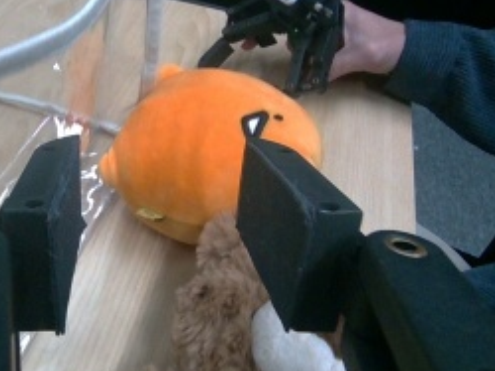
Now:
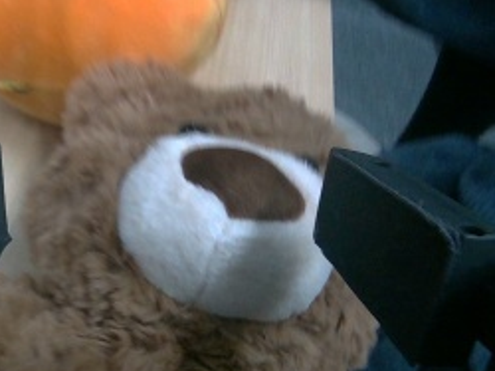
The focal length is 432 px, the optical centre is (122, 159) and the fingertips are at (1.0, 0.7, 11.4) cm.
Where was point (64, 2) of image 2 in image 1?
[199, 163]
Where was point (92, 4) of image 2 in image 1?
[221, 166]
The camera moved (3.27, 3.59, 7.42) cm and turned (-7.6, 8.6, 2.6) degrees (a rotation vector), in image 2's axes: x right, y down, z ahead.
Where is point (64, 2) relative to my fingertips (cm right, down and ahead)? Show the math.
In image 1: (199, 163)
Lens distortion: small
Without the rotation = (199, 163) rotated by (7.6, -8.6, -2.6) degrees = (132, 104)
Parallax in y = 104 - 2 = 102 px
Pixels from centre = 104 - 159 = -55 px
Depth = (focal length · move down - pixels from centre · move ahead) / parallax = (432 · 3.59 - (-55) · 7.42) / 102 = (1550.88 - (-408.1)) / 102 = 1958.98 / 102 = 19.2 cm
Right of the camera = (x - centre x) · depth / focal length = (64 - 122) · 19.2 / 432 = -2.6 cm
Down from the camera = (y - centre y) · depth / focal length = (2 - 159) · 19.2 / 432 = -7.0 cm
From the fingertips = (right, down, depth) - fingertips = (-2.6, -7.0, 19.2) - (1.0, 0.7, 11.4) = (-3.6, -7.7, 7.8) cm
Would closing now pinch that exact spot? no
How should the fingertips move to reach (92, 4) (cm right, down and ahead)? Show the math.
In image 1: (221, 166)
Lens distortion: small
Without the rotation = (221, 166) rotated by (7.6, -8.6, -2.6) degrees = (154, 106)
Parallax in y = 106 - 4 = 102 px
Pixels from centre = 106 - 159 = -53 px
Depth = (focal length · move down - pixels from centre · move ahead) / parallax = (432 · 3.59 - (-53) · 7.42) / 102 = (1550.88 - (-393.26)) / 102 = 1944.14 / 102 = 19.1 cm
Right of the camera = (x - centre x) · depth / focal length = (92 - 122) · 19.1 / 432 = -1.3 cm
Down from the camera = (y - centre y) · depth / focal length = (4 - 159) · 19.1 / 432 = -6.9 cm
From the fingertips = (right, down, depth) - fingertips = (-1.3, -6.9, 19.1) - (1.0, 0.7, 11.4) = (-2.3, -7.6, 7.7) cm
Would closing now pinch that exact spot? no
